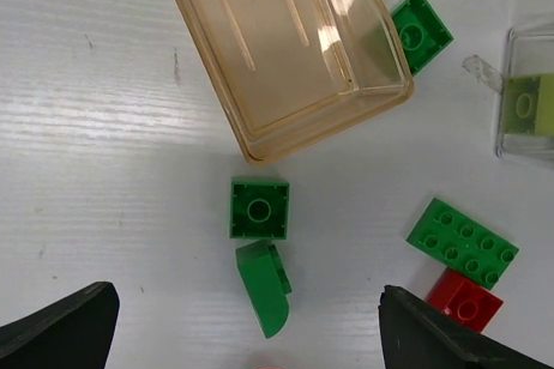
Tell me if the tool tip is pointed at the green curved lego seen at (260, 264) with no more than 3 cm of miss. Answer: No.
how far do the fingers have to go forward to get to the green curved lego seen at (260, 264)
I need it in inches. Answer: Approx. 2.8 in.
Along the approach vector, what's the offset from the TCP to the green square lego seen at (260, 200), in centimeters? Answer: Approximately 9.8 cm.
